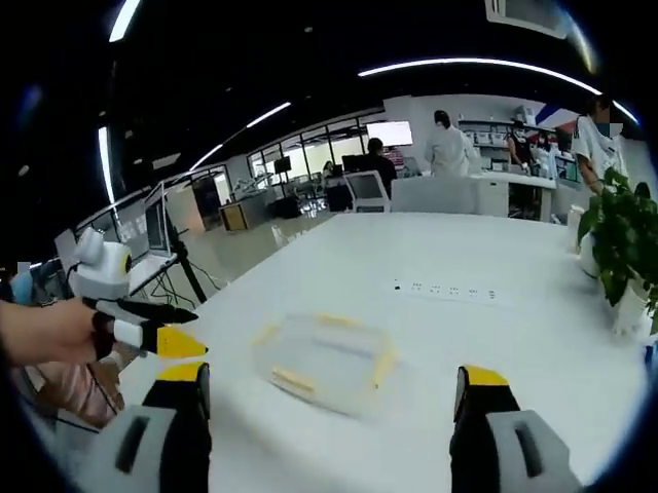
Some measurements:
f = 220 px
excess range of the surface at (379, 236) relative to the surface at (384, 372):
47 cm
line length the surface at (379, 236) to the surface at (297, 175):
555 cm
the surface at (388, 109) z distance from camera:
390 cm
the surface at (392, 204) range from camera:
101 cm
line length the surface at (384, 372) to the surface at (458, 260):
38 cm
point-to-point distance the surface at (466, 204)–the surface at (392, 204):
37 cm
depth of the surface at (466, 204):
82 cm
